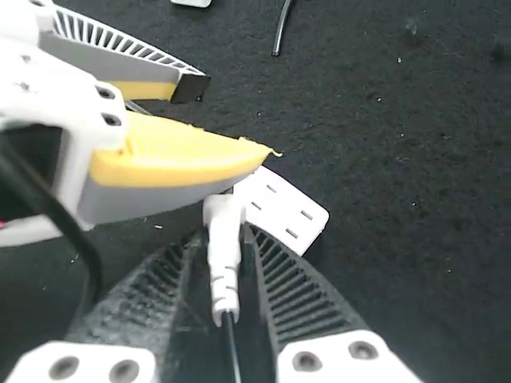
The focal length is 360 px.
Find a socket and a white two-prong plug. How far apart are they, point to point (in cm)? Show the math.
Socket: at (283, 209), depth ≈ 17.3 cm
White two-prong plug: at (222, 255), depth ≈ 11.7 cm
Offset across the image ≈ 2.7 cm
Depth offset = 17.3 − 11.7 = 5.6 cm
Straight-line distance = √(offset across the image² + depth offset²) = √(2.7² + 5.6²) = 6.2 cm
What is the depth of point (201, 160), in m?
0.100
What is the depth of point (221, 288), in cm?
10.9
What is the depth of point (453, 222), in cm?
18.9
